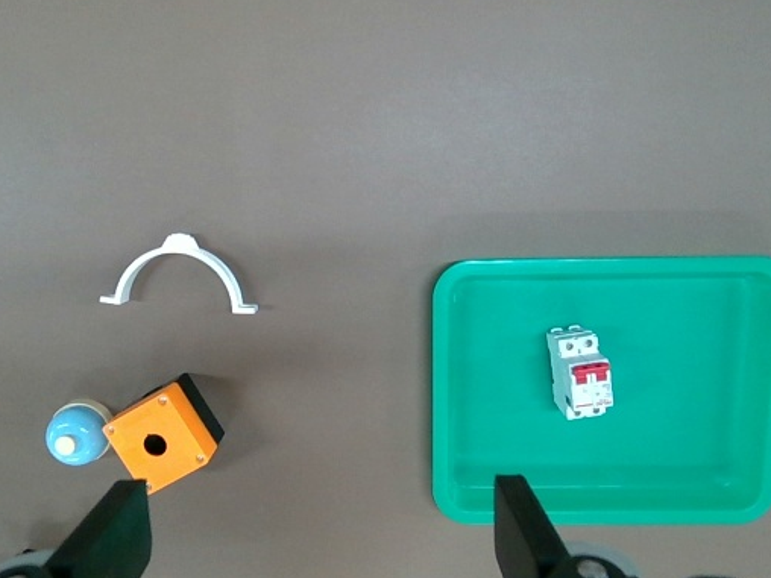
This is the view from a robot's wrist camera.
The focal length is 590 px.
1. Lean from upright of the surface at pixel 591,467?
88 deg.
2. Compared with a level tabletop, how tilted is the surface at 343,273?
0 deg.
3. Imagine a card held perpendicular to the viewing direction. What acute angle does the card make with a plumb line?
80 deg.
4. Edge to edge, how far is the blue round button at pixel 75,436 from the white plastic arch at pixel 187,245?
4 inches.
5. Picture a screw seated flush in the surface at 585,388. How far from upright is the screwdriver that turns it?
4 deg.
